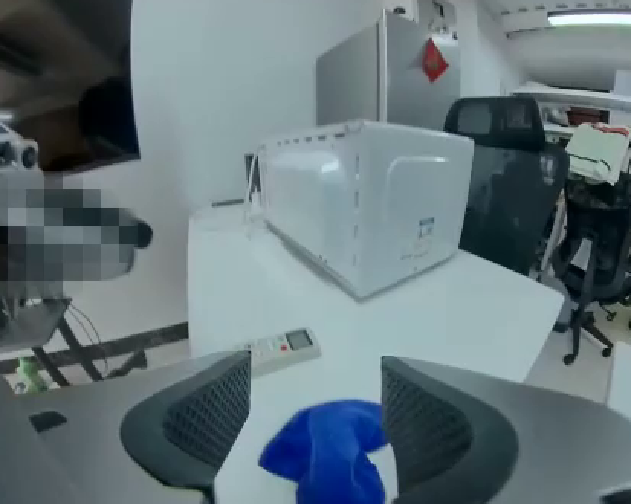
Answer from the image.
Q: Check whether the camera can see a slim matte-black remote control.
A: no
